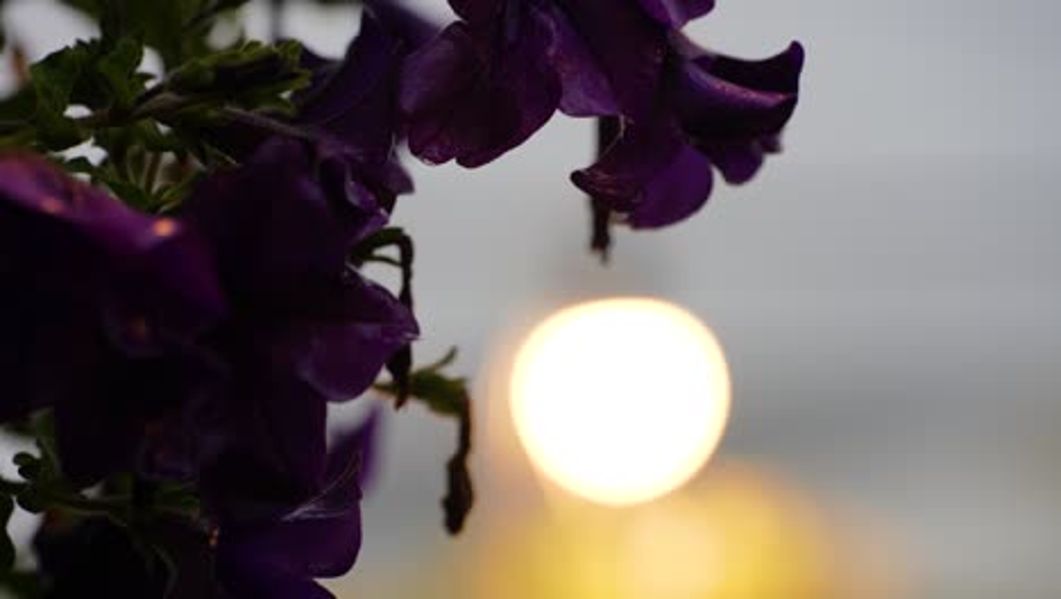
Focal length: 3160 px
**Question:** How long is the purple flower at (286, 321) physically?
Options: 27 cm | 6 cm | 55 cm | 13 cm
**Answer:** 6 cm

**Question:** Would the purple petal at (279, 221) go between two walls 4.6 cm apart?
Options: Yes | No
**Answer:** Yes

**Question:** So how far away from us is the purple flower at (286, 321) in this picture?
Options: 52 cm | 26 cm
**Answer:** 52 cm

